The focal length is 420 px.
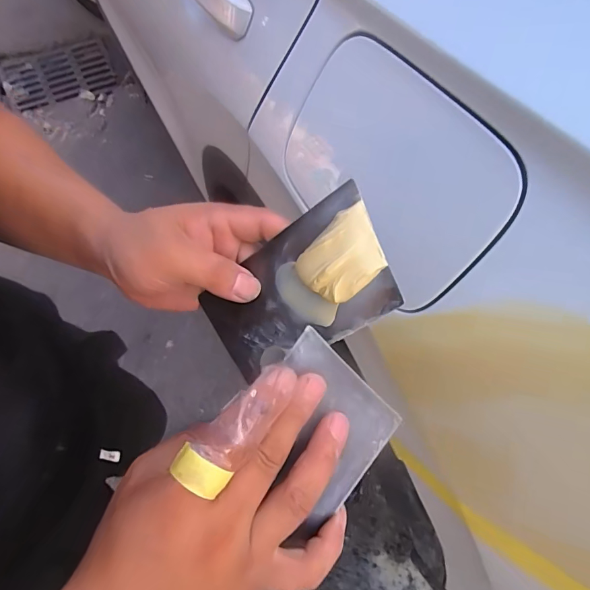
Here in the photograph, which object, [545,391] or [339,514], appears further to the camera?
[545,391]

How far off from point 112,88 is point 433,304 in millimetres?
2627

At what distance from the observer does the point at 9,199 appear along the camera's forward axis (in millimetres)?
300

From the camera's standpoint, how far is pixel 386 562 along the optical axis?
1116mm

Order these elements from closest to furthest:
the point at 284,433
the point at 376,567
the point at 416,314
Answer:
the point at 284,433 → the point at 416,314 → the point at 376,567

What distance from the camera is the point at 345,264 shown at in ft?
0.770

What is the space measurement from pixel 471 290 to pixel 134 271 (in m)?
0.232

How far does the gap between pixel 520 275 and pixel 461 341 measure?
6.7cm

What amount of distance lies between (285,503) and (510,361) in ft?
0.618

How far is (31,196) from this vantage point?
0.988 feet

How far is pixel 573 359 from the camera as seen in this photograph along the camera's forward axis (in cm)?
26.1

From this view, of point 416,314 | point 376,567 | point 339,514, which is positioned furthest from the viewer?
point 376,567

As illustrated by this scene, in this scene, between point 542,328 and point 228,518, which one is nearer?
point 228,518

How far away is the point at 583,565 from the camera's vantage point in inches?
11.80

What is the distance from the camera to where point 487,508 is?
357 millimetres

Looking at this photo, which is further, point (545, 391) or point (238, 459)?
point (545, 391)

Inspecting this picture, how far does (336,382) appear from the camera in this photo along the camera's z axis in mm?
243

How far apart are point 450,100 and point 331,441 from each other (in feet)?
0.838

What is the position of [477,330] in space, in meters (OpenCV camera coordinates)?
(0.134, 0.026, 0.308)

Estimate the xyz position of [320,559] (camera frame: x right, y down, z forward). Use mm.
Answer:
(13, 137, 218)

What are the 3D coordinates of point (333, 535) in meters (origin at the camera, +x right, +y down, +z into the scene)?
(0.021, 0.131, 0.228)

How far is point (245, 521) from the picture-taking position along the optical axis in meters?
0.196

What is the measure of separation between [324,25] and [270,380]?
0.347 metres
